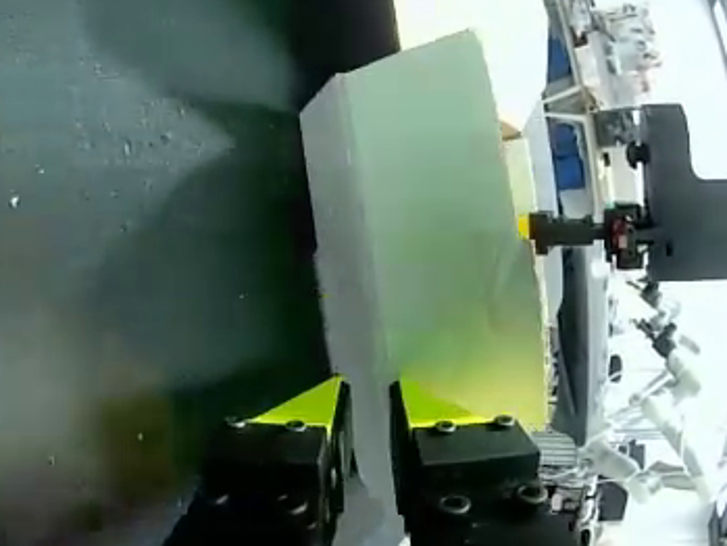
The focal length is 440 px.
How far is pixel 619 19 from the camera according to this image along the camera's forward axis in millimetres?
3651

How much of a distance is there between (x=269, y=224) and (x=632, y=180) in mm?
4756

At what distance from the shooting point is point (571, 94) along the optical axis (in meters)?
3.72

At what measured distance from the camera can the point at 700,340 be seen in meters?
3.76

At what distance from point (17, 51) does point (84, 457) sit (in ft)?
0.29

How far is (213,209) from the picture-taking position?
112mm

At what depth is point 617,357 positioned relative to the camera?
3738 mm

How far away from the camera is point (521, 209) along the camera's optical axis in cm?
28.8

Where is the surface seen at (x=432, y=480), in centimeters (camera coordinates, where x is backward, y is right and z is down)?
(-7.4, 1.2, 3.8)

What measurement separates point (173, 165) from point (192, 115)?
1.6 centimetres

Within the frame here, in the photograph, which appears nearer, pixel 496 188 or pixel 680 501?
pixel 496 188

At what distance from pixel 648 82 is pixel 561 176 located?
1522 millimetres

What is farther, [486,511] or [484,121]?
[484,121]

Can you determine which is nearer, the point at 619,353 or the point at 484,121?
the point at 484,121

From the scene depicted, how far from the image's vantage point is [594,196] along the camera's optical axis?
376.3 cm

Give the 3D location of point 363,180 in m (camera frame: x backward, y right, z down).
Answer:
(-0.113, 0.000, -0.024)

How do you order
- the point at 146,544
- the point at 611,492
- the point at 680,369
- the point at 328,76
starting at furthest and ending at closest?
the point at 611,492 → the point at 680,369 → the point at 328,76 → the point at 146,544

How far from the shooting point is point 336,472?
0.298 ft

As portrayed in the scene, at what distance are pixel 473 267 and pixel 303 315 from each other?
58 millimetres

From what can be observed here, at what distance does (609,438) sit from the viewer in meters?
1.67

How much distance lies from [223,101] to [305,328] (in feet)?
0.25

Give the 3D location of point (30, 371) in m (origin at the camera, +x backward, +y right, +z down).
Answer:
(-0.069, -0.067, 0.022)

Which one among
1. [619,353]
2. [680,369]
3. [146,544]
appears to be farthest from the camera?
[619,353]
